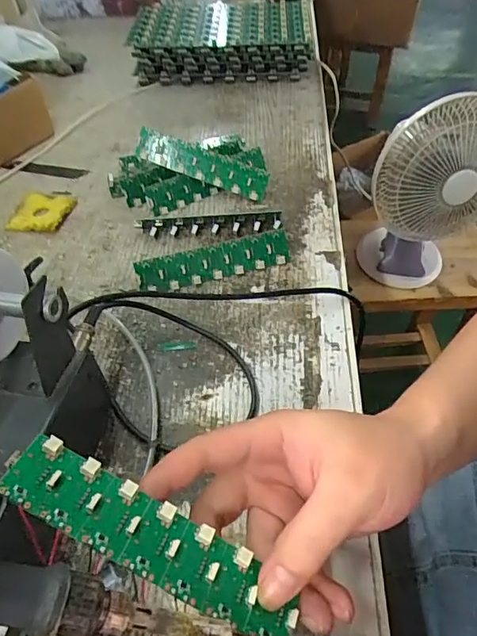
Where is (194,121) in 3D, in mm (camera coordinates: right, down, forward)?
(-56, -251, 610)

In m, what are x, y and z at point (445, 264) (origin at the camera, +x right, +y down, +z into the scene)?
(0.374, -0.096, 0.861)

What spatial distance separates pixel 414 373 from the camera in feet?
3.512

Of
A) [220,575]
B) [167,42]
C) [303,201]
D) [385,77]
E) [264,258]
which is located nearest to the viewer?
[220,575]

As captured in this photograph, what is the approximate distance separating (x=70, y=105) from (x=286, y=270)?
17.06 inches

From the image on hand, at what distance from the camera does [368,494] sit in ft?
0.695

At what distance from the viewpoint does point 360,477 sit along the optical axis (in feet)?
0.707

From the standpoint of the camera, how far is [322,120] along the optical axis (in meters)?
0.594

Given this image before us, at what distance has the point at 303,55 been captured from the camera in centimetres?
61.9

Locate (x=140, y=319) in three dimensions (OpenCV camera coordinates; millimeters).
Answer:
(-82, 1, 399)

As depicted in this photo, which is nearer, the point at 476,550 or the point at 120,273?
the point at 476,550

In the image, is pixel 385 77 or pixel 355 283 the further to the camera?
pixel 385 77

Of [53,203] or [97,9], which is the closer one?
[53,203]

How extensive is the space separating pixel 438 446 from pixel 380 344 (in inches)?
34.72

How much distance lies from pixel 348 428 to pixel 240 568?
8.3 cm

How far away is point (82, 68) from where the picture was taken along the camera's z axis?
69.2cm

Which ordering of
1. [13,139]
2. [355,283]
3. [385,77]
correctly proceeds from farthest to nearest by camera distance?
1. [385,77]
2. [355,283]
3. [13,139]

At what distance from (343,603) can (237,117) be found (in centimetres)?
54.6

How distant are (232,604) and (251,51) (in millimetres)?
625

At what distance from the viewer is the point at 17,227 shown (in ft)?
1.563

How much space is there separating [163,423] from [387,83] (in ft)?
5.823

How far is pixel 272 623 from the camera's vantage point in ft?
0.666

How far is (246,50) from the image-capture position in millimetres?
617
